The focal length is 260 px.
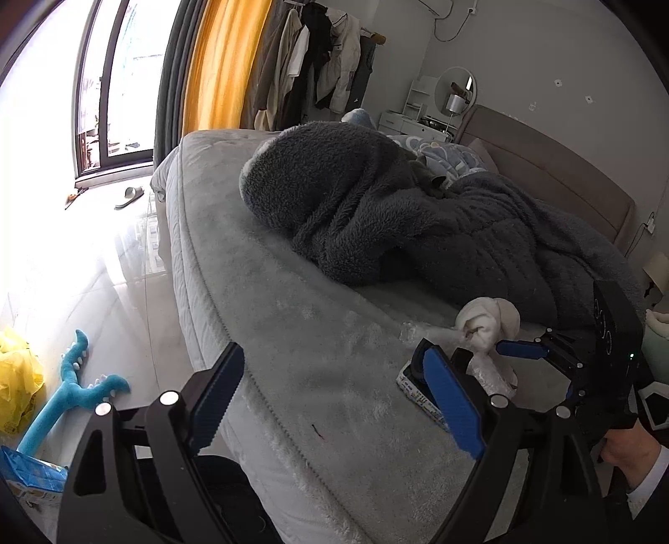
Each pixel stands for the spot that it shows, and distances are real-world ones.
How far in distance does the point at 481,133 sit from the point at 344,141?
1.960 metres

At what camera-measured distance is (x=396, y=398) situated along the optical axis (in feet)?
0.641

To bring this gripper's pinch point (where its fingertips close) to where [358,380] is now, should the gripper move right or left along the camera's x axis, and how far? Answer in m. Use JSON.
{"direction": "right", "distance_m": 0.022}

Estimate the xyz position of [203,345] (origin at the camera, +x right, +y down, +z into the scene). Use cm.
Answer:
(-14.2, 7.6, 25.2)

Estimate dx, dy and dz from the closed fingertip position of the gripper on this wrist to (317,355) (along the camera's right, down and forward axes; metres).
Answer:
(-0.013, 0.033, 0.086)

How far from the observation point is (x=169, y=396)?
71 millimetres

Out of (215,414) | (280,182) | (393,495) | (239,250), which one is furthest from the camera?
(239,250)

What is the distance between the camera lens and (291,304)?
0.848ft

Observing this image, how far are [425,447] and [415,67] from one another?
9.559 ft

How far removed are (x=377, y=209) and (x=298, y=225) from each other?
0.342ft

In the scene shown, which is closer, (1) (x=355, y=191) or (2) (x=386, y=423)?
(2) (x=386, y=423)

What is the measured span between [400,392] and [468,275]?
7.13 inches

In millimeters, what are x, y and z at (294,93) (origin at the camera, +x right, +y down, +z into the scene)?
(-249, -1186, 1341)

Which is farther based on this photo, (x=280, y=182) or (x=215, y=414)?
(x=280, y=182)

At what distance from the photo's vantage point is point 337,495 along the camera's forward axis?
130 mm

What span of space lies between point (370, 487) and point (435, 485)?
0.051 meters

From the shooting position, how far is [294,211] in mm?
299

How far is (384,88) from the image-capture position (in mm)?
1910

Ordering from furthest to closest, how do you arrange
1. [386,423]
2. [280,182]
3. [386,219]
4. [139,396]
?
[139,396], [280,182], [386,219], [386,423]

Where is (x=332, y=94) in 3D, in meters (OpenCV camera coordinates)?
(-0.001, -1.420, 1.633)

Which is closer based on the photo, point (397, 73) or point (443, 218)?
point (443, 218)

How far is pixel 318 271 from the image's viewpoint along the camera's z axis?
12.18 inches

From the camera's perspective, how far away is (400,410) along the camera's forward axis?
0.186m

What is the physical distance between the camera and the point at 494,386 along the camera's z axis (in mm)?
190

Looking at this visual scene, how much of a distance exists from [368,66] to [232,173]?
1.712 meters

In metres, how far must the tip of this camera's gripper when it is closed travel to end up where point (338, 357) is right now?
0.094

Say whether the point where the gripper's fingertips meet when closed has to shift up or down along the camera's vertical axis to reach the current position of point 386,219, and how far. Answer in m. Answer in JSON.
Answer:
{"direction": "up", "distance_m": 0.094}
